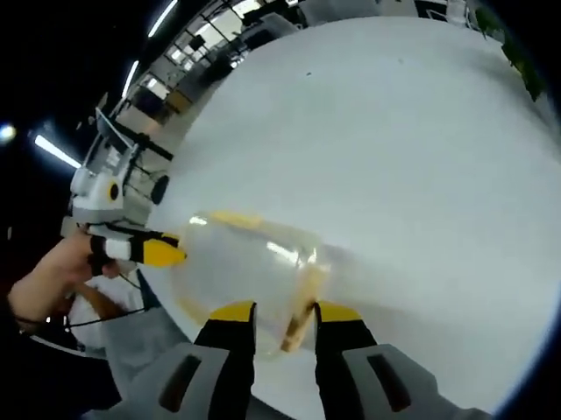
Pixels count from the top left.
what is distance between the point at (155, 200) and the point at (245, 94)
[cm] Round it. About 42 cm.
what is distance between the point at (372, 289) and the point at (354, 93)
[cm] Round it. About 30 cm.
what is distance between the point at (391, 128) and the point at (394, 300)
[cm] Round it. About 21 cm.
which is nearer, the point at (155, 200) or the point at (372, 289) The point at (372, 289).
